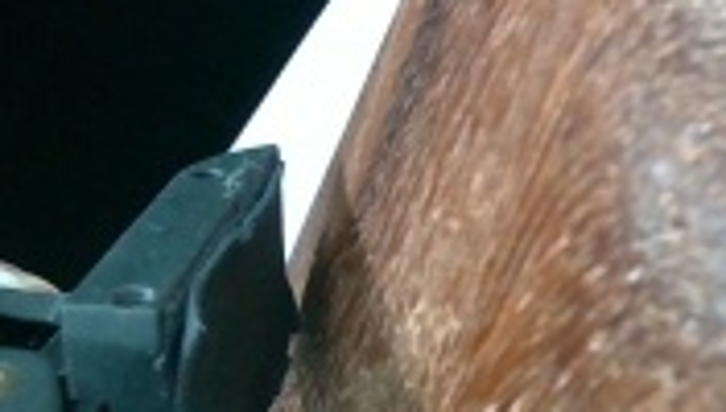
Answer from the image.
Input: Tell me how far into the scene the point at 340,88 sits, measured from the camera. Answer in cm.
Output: 47 cm
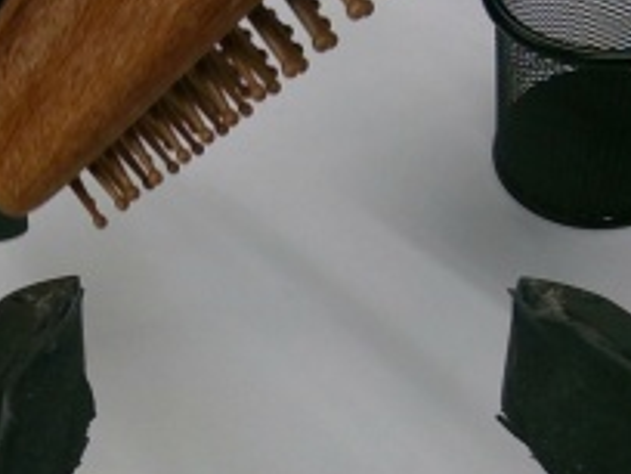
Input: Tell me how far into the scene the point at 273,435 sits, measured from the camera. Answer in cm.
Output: 27 cm
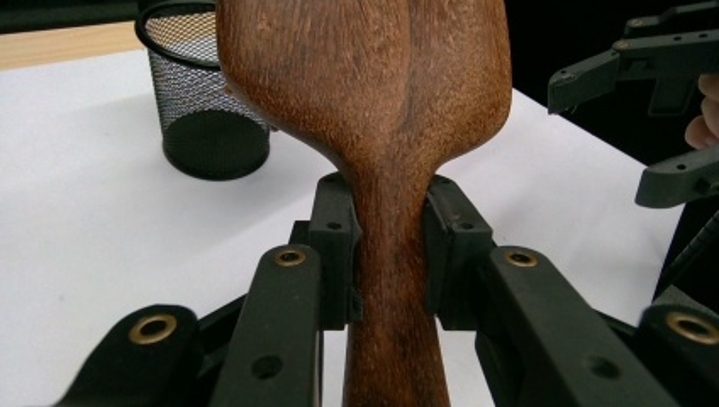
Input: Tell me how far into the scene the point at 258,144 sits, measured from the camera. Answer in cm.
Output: 28 cm
